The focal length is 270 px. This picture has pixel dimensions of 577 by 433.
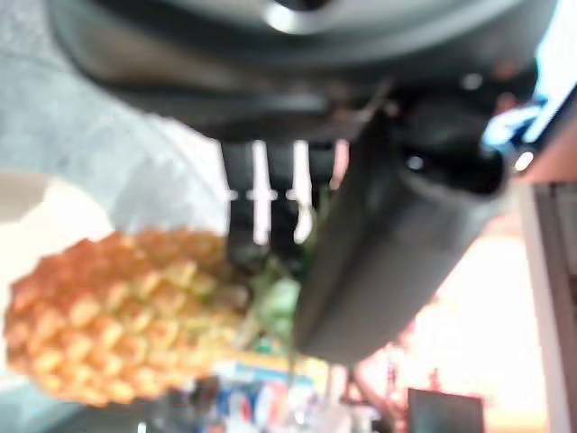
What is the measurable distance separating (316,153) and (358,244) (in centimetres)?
7.9

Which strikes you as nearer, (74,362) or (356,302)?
(356,302)

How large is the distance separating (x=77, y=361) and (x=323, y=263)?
0.133 metres

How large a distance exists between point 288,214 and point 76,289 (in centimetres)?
11.8

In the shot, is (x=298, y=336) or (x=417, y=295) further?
(x=298, y=336)

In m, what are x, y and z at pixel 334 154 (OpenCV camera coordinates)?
(0.016, -0.035, 0.130)

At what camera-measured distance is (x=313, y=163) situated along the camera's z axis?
13.6 cm

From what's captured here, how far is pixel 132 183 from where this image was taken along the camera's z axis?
711 mm

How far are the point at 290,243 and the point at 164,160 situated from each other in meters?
0.799

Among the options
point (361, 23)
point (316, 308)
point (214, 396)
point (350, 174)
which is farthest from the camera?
point (214, 396)

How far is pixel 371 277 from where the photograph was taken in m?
0.068

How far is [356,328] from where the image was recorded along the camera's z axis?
8.4 centimetres

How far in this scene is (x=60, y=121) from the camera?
552 mm

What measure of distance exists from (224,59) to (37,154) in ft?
2.285

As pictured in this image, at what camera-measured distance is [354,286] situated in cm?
7.2

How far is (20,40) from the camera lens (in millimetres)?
481

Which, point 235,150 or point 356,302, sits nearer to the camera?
point 356,302

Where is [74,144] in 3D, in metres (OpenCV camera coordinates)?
(-0.486, -0.179, 0.579)

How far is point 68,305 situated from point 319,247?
0.449 ft

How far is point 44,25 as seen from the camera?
0.516 metres

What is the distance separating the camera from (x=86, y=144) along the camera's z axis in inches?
23.68

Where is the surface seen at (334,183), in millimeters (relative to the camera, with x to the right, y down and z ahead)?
(17, -23, 140)

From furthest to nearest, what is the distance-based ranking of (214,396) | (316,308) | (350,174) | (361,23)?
(214,396) > (316,308) > (350,174) > (361,23)
